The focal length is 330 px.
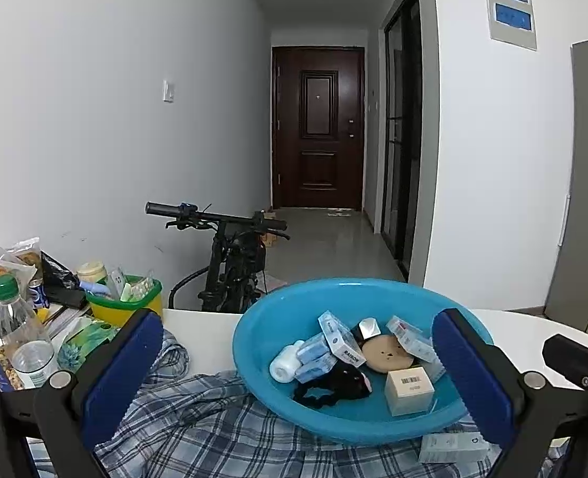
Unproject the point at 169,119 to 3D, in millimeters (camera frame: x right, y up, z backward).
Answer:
(-560, 524, -1297)

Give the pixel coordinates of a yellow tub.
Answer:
(125, 308)

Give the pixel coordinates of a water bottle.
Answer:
[25,335]

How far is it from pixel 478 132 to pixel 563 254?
0.979 meters

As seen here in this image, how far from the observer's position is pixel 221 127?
6.743 ft

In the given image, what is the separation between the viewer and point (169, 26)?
112.5cm

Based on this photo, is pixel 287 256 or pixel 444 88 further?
pixel 287 256

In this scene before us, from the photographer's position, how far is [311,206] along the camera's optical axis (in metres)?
4.411

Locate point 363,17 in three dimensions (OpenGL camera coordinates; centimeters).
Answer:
(80.0, 253.0, -302.3)

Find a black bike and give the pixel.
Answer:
(231, 256)

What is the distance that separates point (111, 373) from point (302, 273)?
2472 mm

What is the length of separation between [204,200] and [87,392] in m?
1.871

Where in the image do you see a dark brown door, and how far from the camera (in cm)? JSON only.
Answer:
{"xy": [318, 126], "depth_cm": 404.5}

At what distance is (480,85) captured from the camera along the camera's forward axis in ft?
4.309

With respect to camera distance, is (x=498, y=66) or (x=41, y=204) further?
(x=498, y=66)

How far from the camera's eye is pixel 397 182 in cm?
269.1

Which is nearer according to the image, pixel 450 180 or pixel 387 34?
pixel 450 180

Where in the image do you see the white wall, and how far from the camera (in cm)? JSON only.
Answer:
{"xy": [62, 71], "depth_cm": 60.1}

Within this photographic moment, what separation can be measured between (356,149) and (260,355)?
399.8 cm

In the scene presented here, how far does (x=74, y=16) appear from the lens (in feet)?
1.878

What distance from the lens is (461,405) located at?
26.3 centimetres

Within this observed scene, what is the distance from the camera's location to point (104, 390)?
6.7 cm
